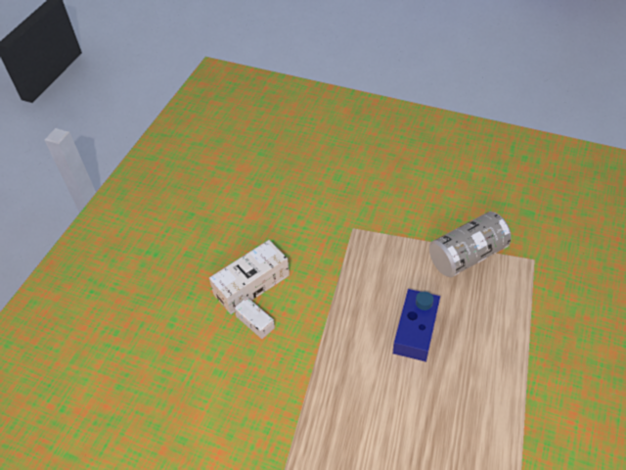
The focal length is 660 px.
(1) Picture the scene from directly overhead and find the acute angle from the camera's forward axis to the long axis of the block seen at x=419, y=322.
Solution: 20 degrees.
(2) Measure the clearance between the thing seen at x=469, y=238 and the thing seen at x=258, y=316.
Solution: 28.2 cm.
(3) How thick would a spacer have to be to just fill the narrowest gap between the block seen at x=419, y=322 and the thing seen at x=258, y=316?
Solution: 18.8 cm.
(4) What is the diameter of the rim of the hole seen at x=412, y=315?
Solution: 1.6 cm.
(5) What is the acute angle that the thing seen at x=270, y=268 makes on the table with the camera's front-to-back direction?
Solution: 54 degrees.
